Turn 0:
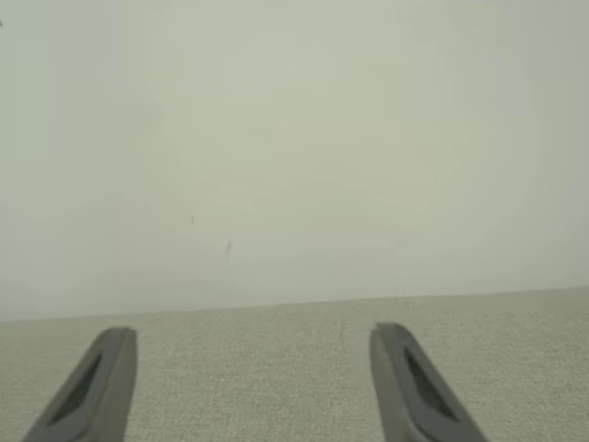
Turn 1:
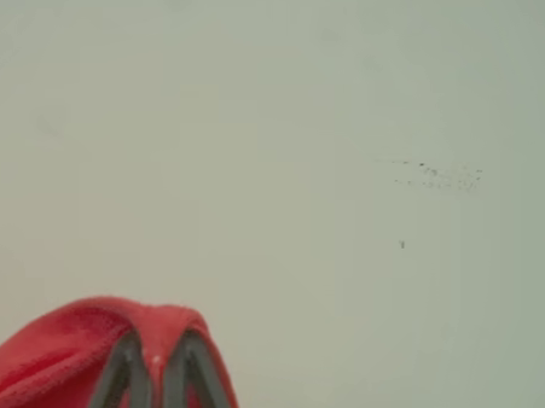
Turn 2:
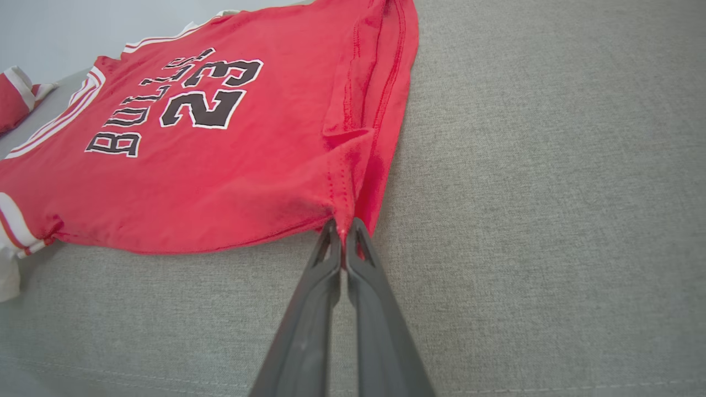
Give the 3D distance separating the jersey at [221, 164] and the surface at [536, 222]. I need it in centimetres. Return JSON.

{"result_cm": 21.0}

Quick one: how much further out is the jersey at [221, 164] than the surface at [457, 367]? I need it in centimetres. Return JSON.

{"result_cm": 8.2}

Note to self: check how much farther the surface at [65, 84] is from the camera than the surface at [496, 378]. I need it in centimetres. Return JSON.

{"result_cm": 29.1}

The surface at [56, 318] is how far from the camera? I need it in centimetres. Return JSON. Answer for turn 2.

{"result_cm": 18.3}

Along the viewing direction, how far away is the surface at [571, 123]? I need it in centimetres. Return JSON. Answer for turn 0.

{"result_cm": 57.9}

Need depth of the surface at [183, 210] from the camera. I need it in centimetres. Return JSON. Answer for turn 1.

{"result_cm": 21.4}

